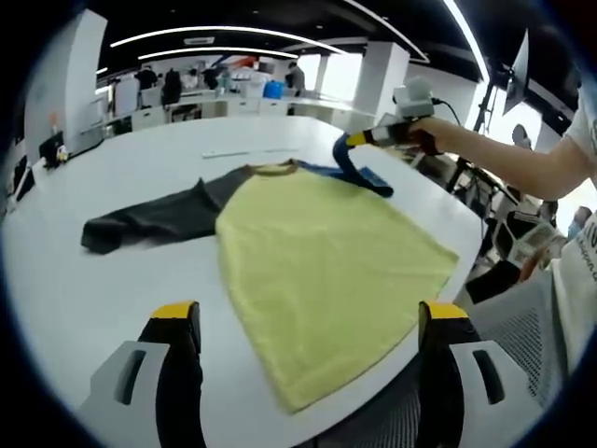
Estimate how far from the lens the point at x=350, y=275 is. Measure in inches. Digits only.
9.8
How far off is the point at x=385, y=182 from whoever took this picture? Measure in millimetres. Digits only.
493
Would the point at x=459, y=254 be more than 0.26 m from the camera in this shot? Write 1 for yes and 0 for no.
1
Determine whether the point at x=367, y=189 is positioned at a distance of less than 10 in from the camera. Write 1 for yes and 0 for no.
0
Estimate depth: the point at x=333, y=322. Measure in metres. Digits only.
0.192
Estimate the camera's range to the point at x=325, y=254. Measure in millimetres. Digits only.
272
